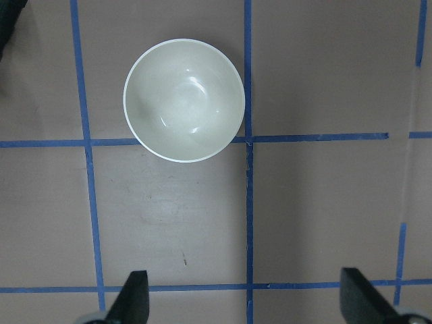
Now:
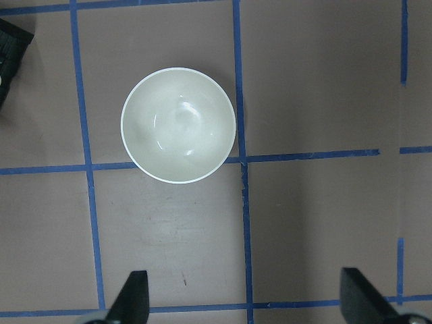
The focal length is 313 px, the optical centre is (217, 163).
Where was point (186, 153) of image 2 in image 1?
[191, 131]
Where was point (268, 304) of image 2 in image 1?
[268, 285]
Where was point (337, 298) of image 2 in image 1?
[337, 282]
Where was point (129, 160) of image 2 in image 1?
[131, 136]
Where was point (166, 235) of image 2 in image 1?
[167, 214]
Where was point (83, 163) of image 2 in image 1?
[81, 137]
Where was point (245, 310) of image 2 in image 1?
[245, 290]
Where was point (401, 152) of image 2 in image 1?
[410, 136]
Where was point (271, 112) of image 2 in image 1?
[280, 90]
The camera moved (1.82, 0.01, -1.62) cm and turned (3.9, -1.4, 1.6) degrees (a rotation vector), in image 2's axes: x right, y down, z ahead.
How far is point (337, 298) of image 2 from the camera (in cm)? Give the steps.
Same point in image 1: (337, 282)
Lens distortion: small
Without the rotation = (337, 282) rotated by (-3.9, 1.4, -1.6) degrees = (353, 305)
Shift in x = 353 - 337 = 16 px
Pixels from centre = 353 - 217 = 136 px
Depth = (focal length × move right - pixels from centre × move ahead) / shift = (313 × 1.82 - 136 × (-1.62)) / 16 = (569.66 - (-220.32)) / 16 = 789.98 / 16 = 49.4 cm
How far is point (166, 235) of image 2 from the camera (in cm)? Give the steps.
Same point in image 1: (167, 214)
Lens distortion: small
Without the rotation = (167, 214) rotated by (-3.9, 1.4, -1.6) degrees = (176, 237)
Shift in x = 176 - 166 = 10 px
Pixels from centre = 176 - 217 = -41 px
Depth = (focal length × move right - pixels from centre × move ahead) / shift = (313 × 1.82 - (-41) × (-1.62)) / 10 = (569.66 - 66.42) / 10 = 503.24 / 10 = 50.3 cm
